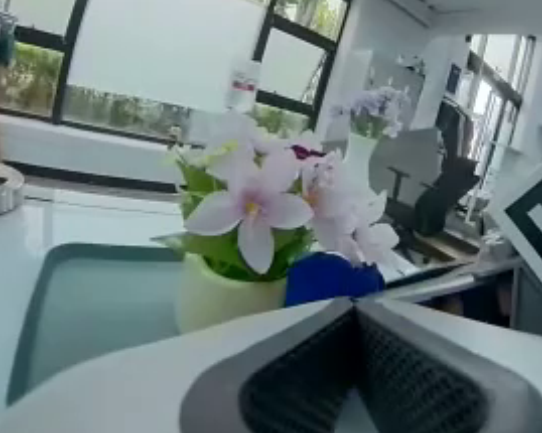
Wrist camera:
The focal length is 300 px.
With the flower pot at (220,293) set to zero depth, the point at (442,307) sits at -9 centimeters.
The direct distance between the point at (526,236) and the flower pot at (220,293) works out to 21 centimeters.
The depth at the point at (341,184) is 24 centimeters.
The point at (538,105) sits 399 centimeters from the camera.
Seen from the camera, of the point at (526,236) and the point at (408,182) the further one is the point at (408,182).
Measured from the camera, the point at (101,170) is 260 centimeters away.
